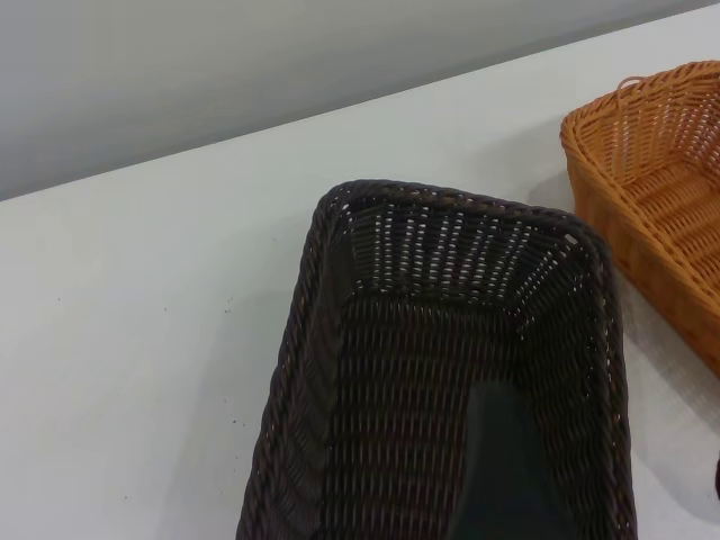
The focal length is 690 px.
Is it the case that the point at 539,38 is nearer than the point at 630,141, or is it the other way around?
the point at 630,141

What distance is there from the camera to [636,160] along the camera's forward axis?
63.6 cm

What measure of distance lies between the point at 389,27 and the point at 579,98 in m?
0.214

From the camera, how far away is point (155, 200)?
60.4 centimetres

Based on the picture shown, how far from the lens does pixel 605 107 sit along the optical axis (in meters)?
0.577

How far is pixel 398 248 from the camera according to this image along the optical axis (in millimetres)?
516

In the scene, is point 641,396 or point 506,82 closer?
point 641,396

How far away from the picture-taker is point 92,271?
55.6 centimetres

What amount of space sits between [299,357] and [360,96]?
46.9cm

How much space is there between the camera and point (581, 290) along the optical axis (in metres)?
0.469

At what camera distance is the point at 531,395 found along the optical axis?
48.7 centimetres

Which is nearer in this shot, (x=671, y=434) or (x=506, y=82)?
(x=671, y=434)

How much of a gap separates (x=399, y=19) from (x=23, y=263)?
1.463 feet

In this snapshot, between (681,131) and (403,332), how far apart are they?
34.0cm

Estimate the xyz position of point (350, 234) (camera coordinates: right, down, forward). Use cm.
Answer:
(-1.2, -3.1, 49.6)

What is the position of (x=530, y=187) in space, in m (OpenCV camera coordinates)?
(0.152, -0.084, 0.643)

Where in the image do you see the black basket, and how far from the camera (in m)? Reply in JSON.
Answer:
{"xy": [439, 338], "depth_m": 0.520}

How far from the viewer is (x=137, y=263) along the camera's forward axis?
563 millimetres
